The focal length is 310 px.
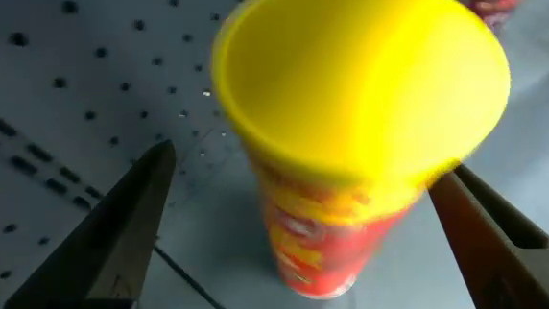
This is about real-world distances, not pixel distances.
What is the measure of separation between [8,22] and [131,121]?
0.265 ft

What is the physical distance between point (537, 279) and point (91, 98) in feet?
0.663

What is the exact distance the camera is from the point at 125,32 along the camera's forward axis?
17.7 cm

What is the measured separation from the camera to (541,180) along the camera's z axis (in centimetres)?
27.3

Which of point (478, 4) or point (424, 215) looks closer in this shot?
point (424, 215)

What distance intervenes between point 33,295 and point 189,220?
219mm

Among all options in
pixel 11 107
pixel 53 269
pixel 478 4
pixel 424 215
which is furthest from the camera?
pixel 478 4

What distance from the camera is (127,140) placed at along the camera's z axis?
210mm

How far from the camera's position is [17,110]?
0.150 metres

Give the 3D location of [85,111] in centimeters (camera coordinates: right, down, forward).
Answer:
(-10.6, -2.4, 17.8)

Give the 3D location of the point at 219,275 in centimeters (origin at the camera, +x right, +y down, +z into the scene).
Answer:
(-4.5, 9.8, 25.1)

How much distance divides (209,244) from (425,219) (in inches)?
7.20

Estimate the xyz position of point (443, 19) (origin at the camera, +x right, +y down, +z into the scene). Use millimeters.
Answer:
(41, -33, 78)

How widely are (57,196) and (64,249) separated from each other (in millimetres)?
135

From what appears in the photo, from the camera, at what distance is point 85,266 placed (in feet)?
0.236

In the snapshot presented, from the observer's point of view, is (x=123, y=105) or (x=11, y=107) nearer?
(x=11, y=107)

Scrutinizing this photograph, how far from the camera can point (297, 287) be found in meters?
0.222

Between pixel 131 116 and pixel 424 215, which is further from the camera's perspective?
pixel 424 215

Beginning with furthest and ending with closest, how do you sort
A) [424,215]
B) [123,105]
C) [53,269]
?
1. [424,215]
2. [123,105]
3. [53,269]

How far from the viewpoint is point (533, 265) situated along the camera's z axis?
0.238ft

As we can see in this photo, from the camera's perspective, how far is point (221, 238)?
26.9 cm

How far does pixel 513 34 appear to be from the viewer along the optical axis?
378 mm

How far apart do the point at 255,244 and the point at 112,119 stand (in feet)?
0.478
